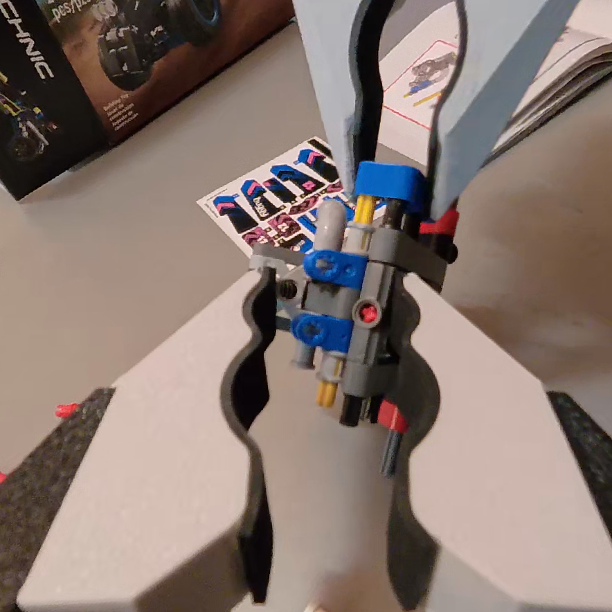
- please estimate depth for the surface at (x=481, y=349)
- Approximately 10.3 centimetres
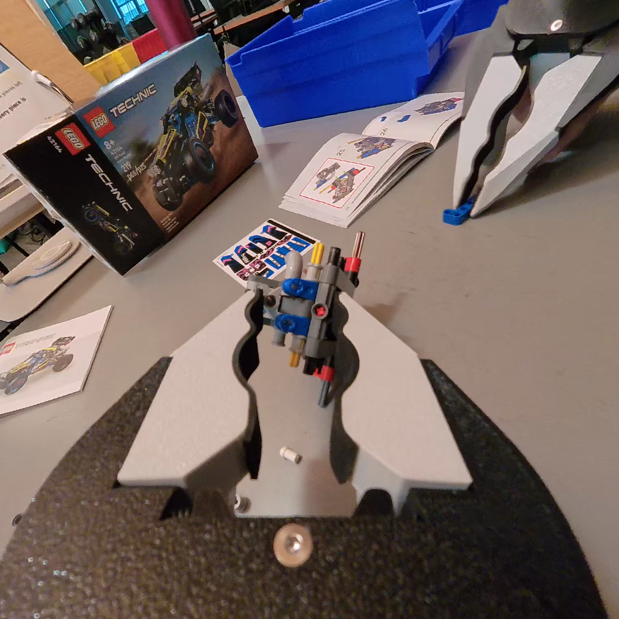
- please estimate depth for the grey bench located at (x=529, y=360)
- Approximately 16.8 centimetres
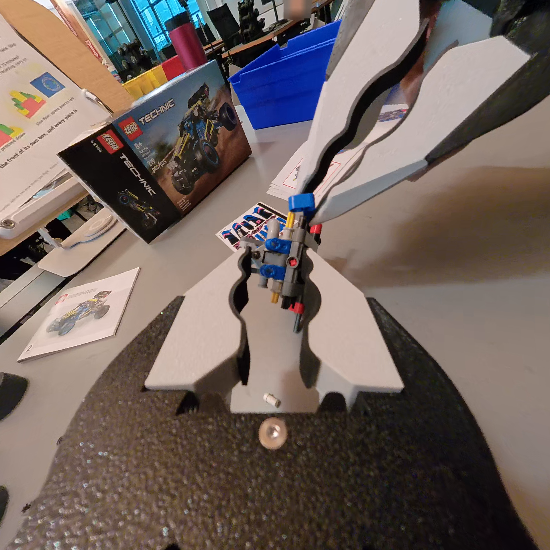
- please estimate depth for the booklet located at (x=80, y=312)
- Approximately 29.5 centimetres
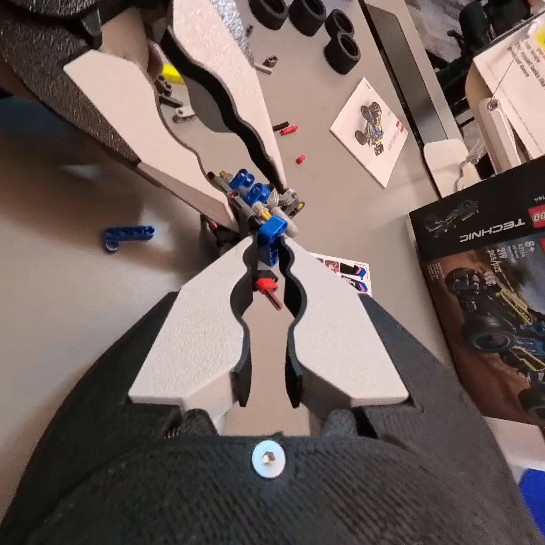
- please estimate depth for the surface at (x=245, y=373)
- Approximately 7.5 centimetres
